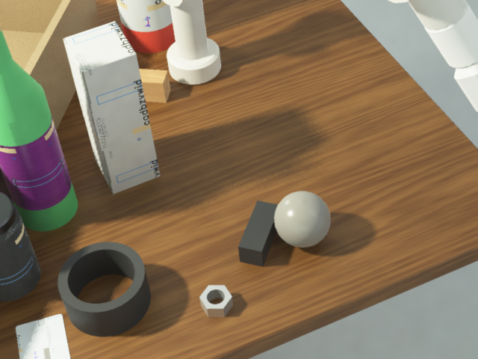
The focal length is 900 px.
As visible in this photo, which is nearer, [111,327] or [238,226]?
[111,327]

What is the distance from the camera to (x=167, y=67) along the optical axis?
132.9 cm

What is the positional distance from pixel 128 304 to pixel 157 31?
0.49 m

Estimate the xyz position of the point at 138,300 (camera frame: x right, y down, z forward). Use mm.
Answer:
(-112, 134, 1004)

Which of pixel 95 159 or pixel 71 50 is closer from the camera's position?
pixel 71 50

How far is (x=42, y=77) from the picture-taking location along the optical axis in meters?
1.19

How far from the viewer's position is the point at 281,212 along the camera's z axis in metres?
1.05

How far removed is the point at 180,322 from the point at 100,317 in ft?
0.30

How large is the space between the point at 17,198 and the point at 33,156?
0.264 ft

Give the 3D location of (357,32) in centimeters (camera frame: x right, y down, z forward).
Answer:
(17.8, -22.0, 135.3)

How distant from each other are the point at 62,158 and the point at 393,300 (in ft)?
3.63

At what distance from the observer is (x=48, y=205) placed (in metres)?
1.10

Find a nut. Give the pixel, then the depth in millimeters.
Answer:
[216, 294], 1034 millimeters

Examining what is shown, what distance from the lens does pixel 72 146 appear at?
1230 millimetres

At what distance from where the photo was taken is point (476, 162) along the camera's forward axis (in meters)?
1.16

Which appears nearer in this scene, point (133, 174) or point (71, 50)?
point (71, 50)

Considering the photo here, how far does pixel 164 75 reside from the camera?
1.26m

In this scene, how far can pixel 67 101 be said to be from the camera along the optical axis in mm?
1283
